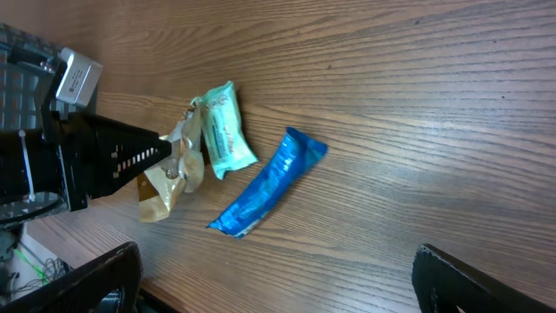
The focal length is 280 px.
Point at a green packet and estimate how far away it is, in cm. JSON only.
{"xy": [232, 156], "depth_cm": 40.1}
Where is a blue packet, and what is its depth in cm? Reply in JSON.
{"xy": [301, 151], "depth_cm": 34.5}
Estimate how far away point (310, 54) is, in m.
0.370
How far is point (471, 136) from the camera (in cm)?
28.0
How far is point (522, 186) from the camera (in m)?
0.260
